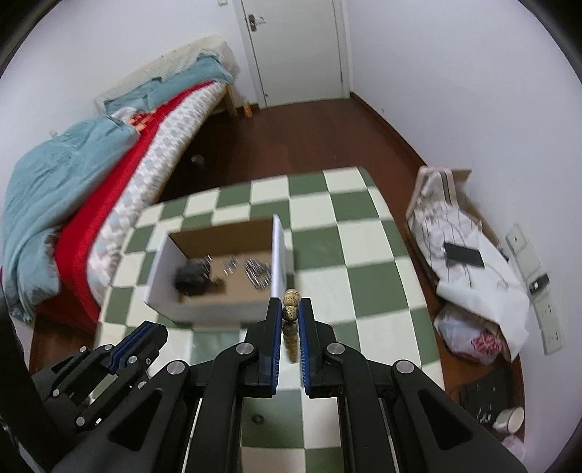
pixel (446, 372) depth estimate (metres)	0.50
pixel (446, 372) distance from pixel (124, 347) (metres)	0.80
depth reading for pixel (381, 78) (metres)	1.14
